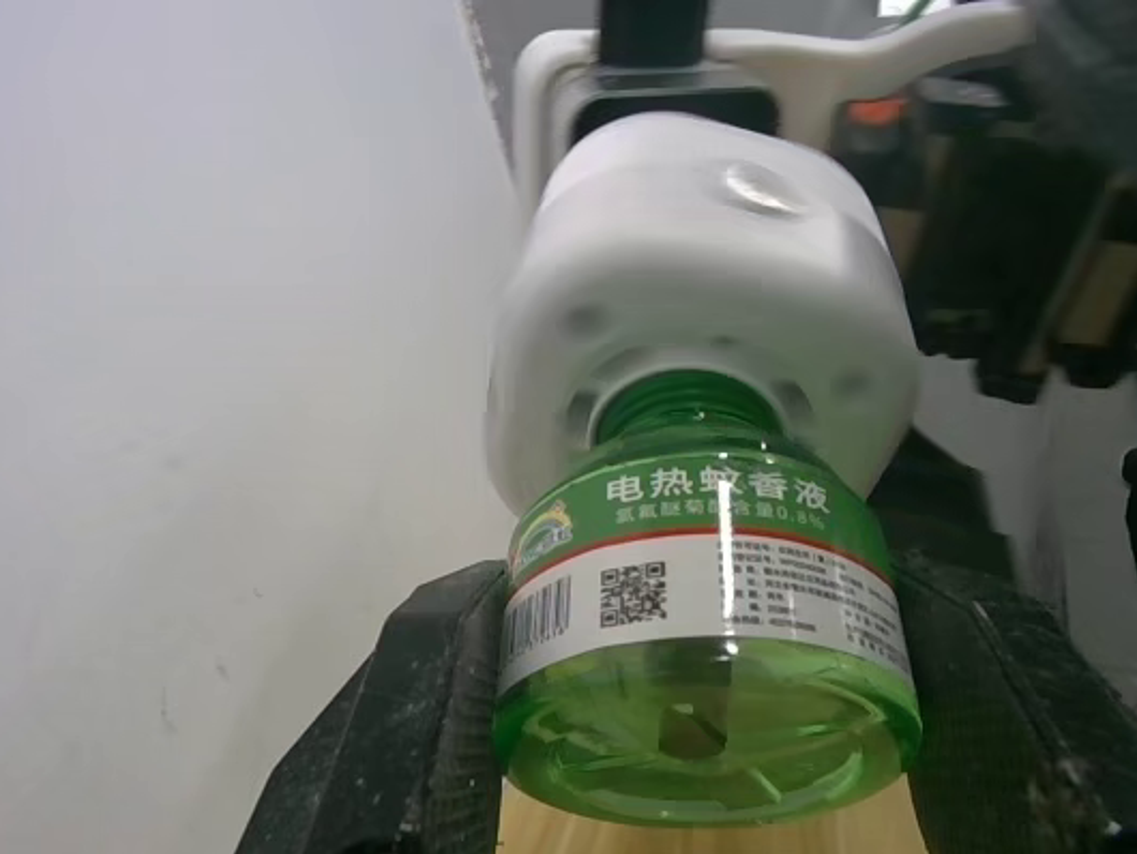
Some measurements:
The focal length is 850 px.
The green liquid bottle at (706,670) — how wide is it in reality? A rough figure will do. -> 4 cm.
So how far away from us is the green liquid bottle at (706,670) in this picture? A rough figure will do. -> 7 cm.
